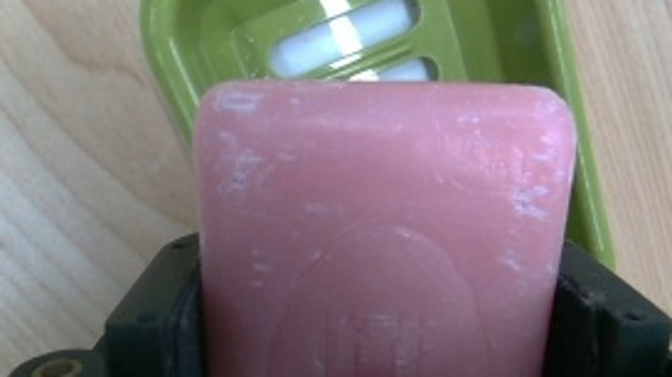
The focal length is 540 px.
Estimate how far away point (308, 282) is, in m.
0.077
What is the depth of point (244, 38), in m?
0.139
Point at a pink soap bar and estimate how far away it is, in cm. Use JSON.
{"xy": [382, 186], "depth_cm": 7.3}
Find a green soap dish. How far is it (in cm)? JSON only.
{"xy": [350, 18], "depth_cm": 14.2}
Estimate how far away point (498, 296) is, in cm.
7.7
